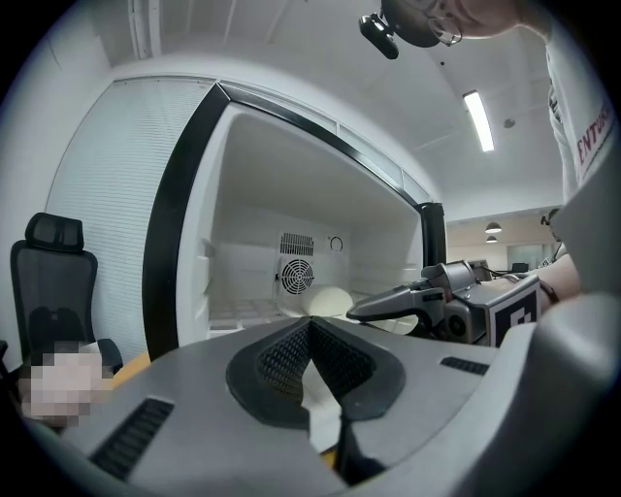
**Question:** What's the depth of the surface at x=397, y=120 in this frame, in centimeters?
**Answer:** Roughly 160.4 cm from the viewpoint.

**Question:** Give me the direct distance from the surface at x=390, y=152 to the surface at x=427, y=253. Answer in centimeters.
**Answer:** Approximately 190.8 cm.

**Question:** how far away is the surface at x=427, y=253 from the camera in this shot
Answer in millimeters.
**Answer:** Estimated at 255 mm.

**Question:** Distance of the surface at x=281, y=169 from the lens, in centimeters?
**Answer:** Roughly 15.4 cm from the viewpoint.

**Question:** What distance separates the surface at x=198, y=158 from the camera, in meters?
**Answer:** Depth: 0.066 m.

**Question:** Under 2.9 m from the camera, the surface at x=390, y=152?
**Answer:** yes

